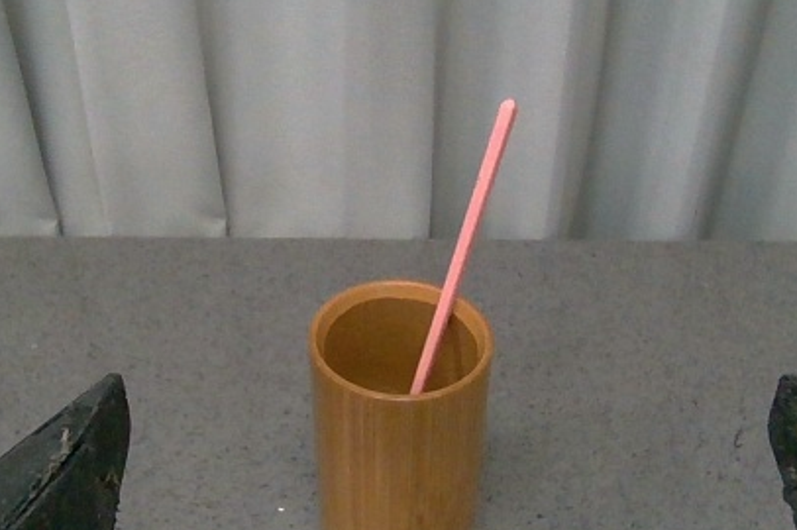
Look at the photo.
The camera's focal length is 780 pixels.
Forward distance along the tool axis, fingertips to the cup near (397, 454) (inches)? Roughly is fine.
6
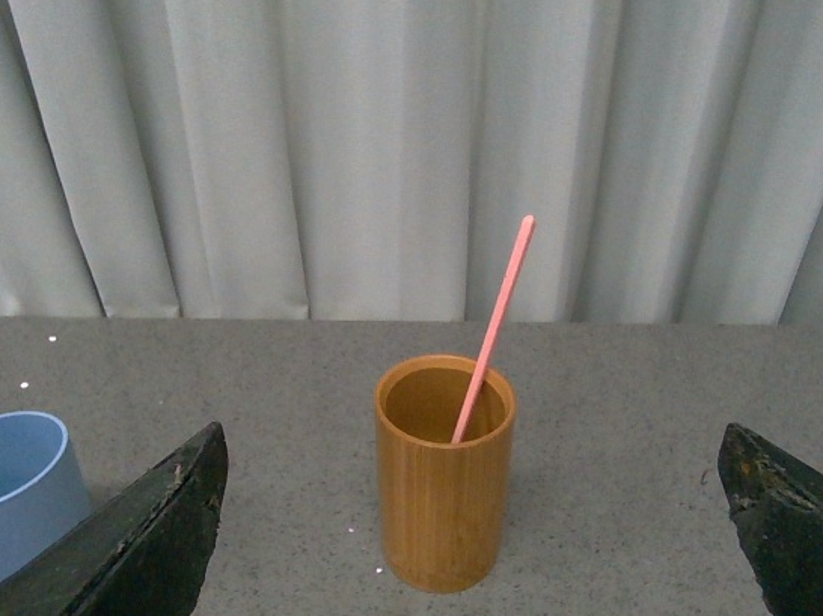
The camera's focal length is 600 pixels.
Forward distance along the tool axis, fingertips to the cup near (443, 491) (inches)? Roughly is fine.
6
